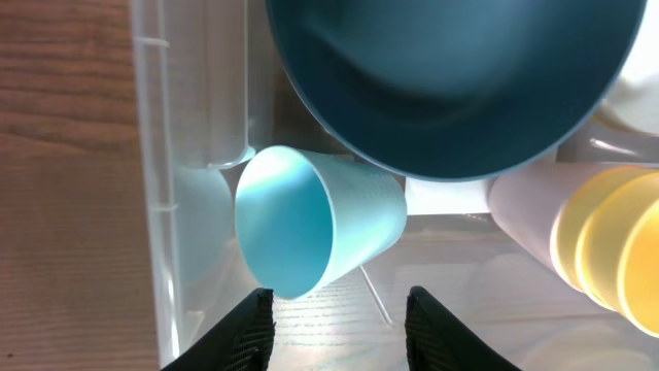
the container at x=454, y=256 ahead of fingertips along the tool axis:
15.5 centimeters.
Euclidean distance to the dark blue bowl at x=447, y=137 from fingertips:
13.7 centimeters.
the yellow cup at x=619, y=241 fingertip range:
13.7 centimeters.
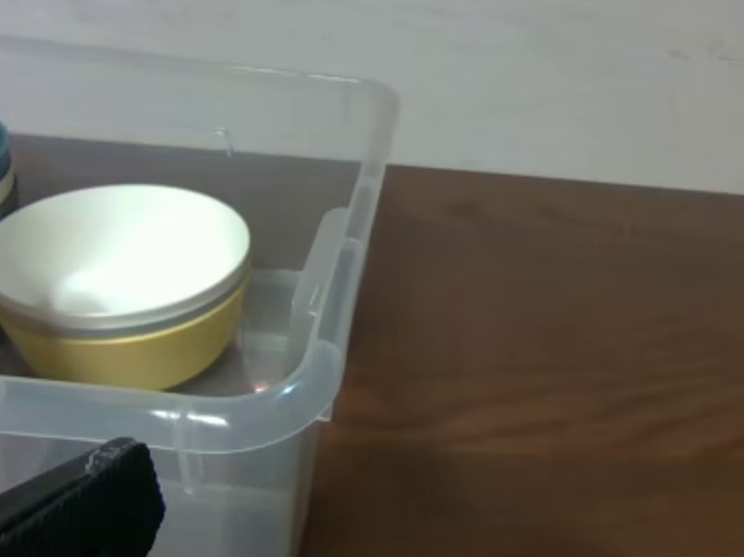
the white bowl at x=114, y=256 ahead of fingertips along the tool axis:
25.0 centimeters.
Euclidean distance to the container at x=250, y=134 from fingertips:
32.5 centimeters.
